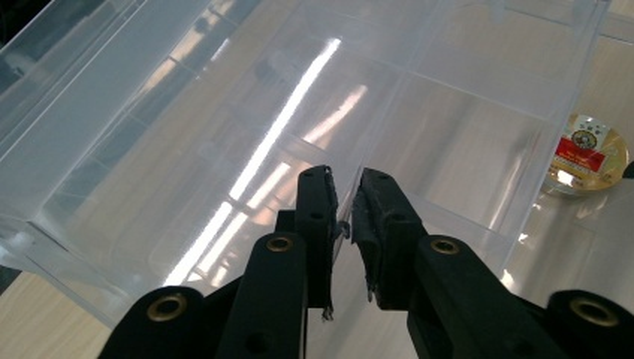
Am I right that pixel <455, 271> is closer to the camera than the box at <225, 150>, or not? Yes.
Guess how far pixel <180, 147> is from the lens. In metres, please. 0.302 metres.
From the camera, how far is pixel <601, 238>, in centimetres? 26.3 centimetres.
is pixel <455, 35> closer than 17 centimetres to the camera No.
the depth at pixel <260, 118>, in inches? 12.0 inches.
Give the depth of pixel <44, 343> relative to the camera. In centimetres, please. 29.8 centimetres.
